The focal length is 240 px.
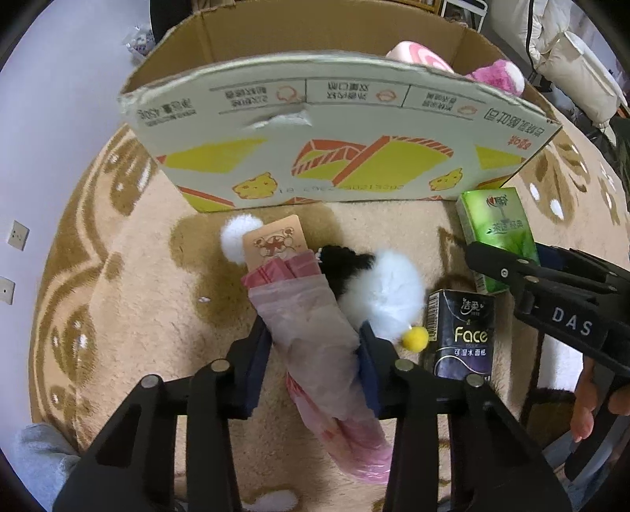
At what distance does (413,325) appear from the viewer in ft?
0.465

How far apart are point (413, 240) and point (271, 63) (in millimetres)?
143

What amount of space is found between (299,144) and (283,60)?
0.158 ft

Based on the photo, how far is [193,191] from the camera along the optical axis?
13.5 cm

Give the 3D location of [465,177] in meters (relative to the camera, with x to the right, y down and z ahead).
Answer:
(0.108, -0.056, 0.140)

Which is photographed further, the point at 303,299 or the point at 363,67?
the point at 303,299

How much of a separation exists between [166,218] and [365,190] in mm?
149

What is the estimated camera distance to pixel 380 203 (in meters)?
0.171

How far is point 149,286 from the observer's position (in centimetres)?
14.6

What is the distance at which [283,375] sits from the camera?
13.1 cm

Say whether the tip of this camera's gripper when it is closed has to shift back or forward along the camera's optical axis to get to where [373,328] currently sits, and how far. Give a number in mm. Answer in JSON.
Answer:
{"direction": "back", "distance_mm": 19}

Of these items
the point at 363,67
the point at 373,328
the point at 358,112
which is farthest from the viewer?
the point at 373,328

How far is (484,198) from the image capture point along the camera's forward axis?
14.0 cm

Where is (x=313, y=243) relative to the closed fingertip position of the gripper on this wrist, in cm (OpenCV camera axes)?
(0.1, -4.4, 2.8)

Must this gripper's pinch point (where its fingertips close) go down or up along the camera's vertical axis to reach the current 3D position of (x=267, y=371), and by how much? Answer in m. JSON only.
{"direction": "down", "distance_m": 0.033}

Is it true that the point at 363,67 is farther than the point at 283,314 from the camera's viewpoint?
No

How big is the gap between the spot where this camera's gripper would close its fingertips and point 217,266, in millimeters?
71

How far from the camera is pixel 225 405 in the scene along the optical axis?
6.3cm

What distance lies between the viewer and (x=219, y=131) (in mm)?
92

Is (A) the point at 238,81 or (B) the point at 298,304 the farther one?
(B) the point at 298,304

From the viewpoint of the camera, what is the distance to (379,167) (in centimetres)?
13.0

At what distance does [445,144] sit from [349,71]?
0.237 feet

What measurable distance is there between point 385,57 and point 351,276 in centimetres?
9.8

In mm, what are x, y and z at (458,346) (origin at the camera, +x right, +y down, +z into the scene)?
(88, 53, 119)

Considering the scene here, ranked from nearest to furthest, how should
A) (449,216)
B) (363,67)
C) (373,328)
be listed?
1. (363,67)
2. (373,328)
3. (449,216)

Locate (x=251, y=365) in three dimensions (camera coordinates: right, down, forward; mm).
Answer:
(-21, 39, 79)

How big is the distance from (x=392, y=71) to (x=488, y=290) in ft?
0.468
